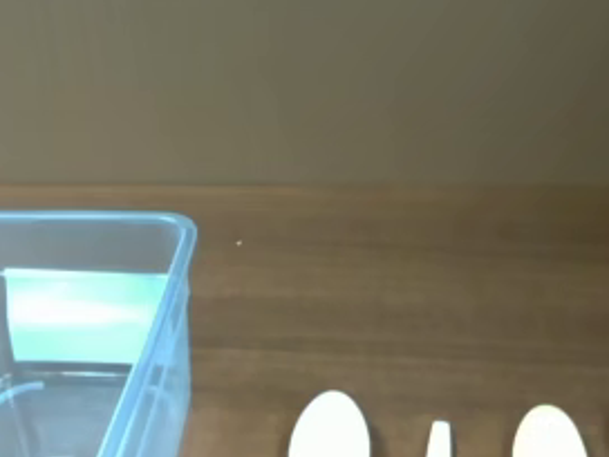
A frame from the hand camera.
Estimate, in the real 3D scene, the distance from the spot at pixel (77,142) to the spot at pixel (554,178). 41.7 cm.
Could you figure out which of the spot at pixel (81,402) and the spot at pixel (554,178) is farther away? The spot at pixel (554,178).
Please tell me the depth of the spot at pixel (489,1) as seen from the camera. 55.1 cm.
